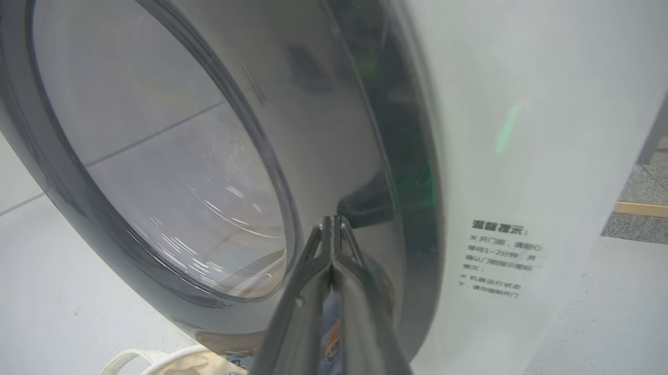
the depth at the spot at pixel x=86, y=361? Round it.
Approximately 61 centimeters.
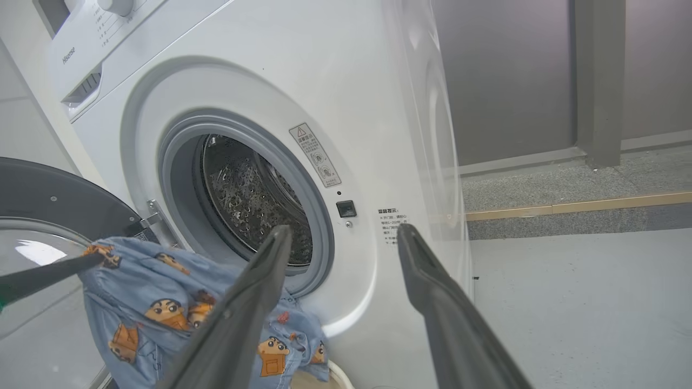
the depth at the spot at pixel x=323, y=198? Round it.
Approximately 35 centimeters.
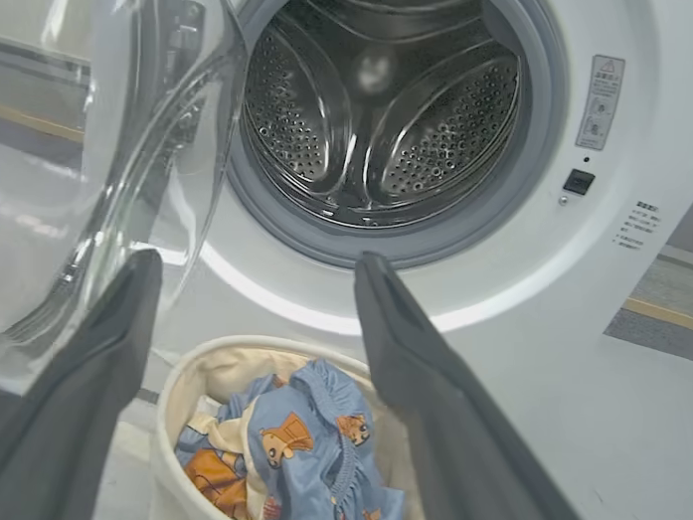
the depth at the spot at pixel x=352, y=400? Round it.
Approximately 51 centimeters.
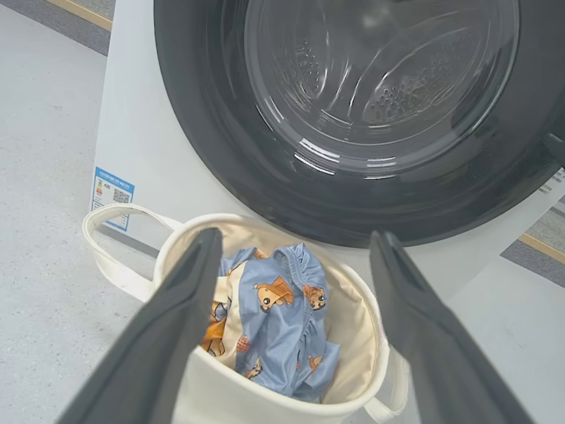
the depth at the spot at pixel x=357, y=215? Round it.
Approximately 49 centimeters.
